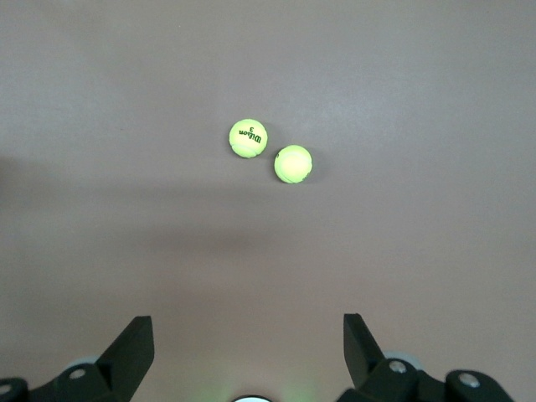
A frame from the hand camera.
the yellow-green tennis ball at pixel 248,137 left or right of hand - left
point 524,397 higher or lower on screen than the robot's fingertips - lower
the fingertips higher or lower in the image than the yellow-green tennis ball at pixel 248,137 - lower
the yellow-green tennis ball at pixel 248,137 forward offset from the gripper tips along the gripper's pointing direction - 40.9 cm
